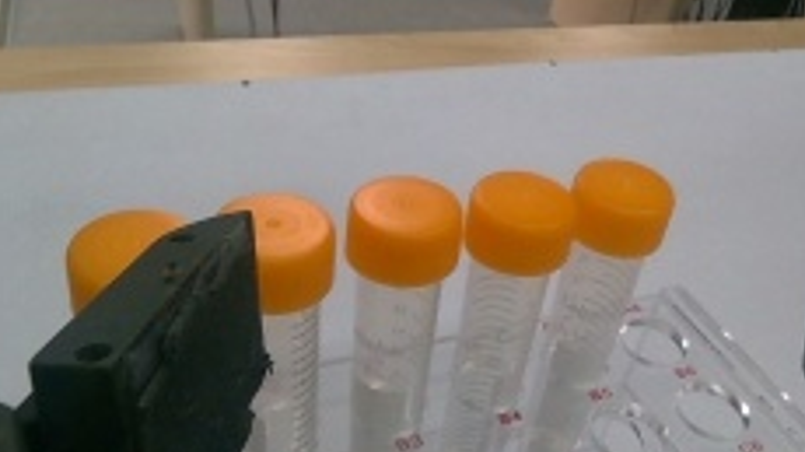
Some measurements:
I'd like the distance from the camera to the orange-capped tube at (110, 240). (in centimetres) 9.8 cm
I'd like the distance from the camera to the orange cap at (404, 229). (in centimetres) 13.2 cm
I need the width of the orange cap at (404, 229). (in centimetres) 2.0 cm
How far from the orange-capped tube at (110, 240) is the orange cap at (404, 229), in centimetres? 5.0 cm
